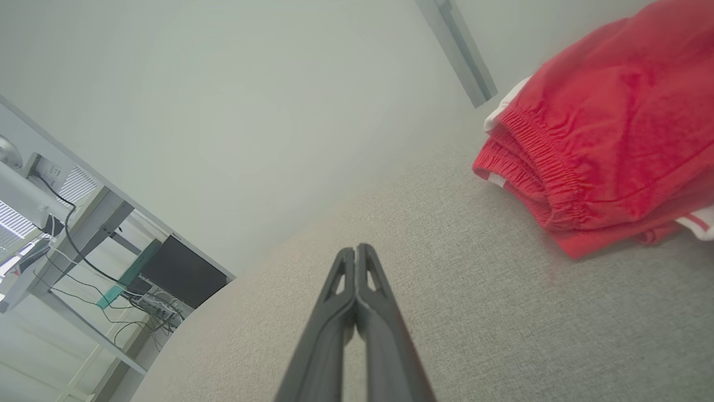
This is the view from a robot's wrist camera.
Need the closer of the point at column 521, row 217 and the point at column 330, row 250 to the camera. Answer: the point at column 521, row 217
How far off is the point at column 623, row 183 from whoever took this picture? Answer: 17.1 cm
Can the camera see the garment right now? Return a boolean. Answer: true
